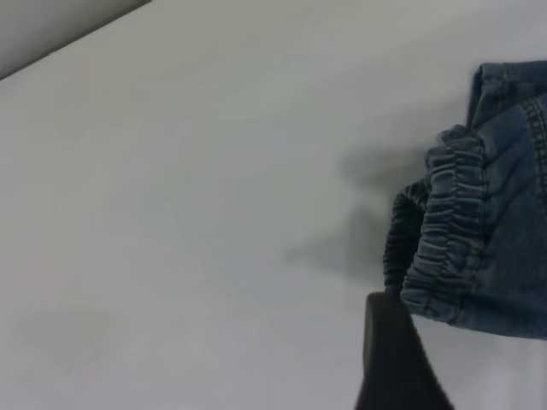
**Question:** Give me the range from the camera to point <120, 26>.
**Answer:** Depth: 18.2 inches.

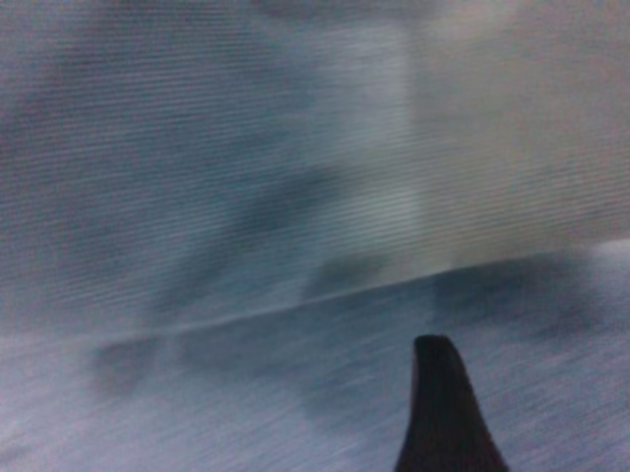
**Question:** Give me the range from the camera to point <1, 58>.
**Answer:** Depth: 4.5 inches.

